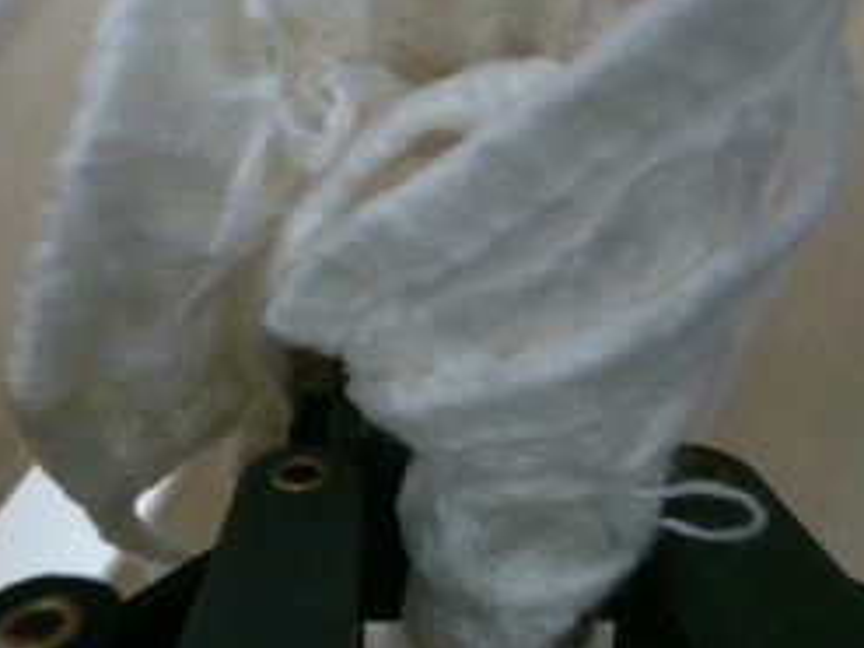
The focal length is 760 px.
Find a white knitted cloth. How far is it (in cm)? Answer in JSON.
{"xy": [449, 162], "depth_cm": 5.8}
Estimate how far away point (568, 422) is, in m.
0.063
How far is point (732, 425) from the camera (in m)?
0.171
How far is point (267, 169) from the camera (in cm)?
7.3
